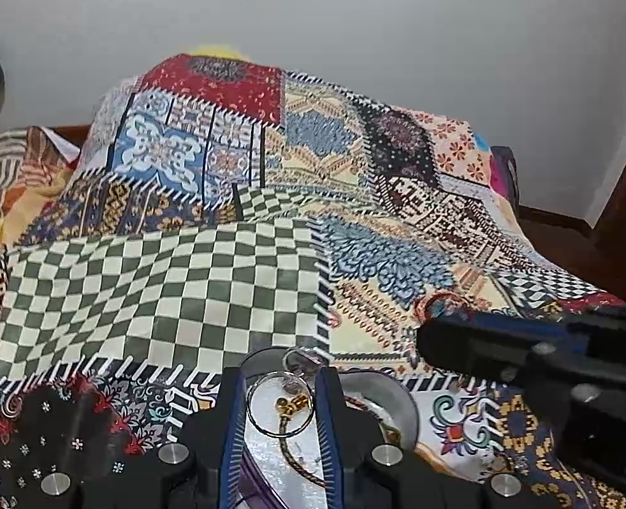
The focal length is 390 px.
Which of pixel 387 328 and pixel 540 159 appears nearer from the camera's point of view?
pixel 387 328

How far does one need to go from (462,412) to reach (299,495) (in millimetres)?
132

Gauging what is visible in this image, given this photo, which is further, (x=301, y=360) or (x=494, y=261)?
(x=494, y=261)

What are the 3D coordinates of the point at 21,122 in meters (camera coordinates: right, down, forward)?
(-1.163, -0.564, 1.200)

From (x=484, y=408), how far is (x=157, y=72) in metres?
0.645

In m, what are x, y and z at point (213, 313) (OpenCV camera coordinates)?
(-0.059, 0.035, 0.227)

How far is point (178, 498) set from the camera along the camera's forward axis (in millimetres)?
68

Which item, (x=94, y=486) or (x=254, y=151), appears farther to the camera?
(x=254, y=151)

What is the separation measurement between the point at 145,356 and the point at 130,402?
28 mm

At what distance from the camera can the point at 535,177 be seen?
173.4 cm

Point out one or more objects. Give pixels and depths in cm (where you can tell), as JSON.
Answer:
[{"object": "heart-shaped purple-rimmed jewelry tray", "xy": [392, 404], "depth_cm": 19.6}, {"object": "patchwork bedspread", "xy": [167, 303], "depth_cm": 22.0}, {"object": "thin silver ring-shaped bangle", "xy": [278, 404]}, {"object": "gold bangle", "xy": [302, 457]}]

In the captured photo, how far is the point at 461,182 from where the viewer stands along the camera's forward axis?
68.2 cm

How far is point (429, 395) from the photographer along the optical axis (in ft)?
0.769

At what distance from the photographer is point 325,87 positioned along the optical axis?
70.5 centimetres

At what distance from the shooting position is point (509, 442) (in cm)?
22.2

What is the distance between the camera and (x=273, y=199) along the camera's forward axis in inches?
17.64

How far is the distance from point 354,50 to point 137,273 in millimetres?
1313

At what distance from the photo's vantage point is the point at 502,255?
0.536 meters
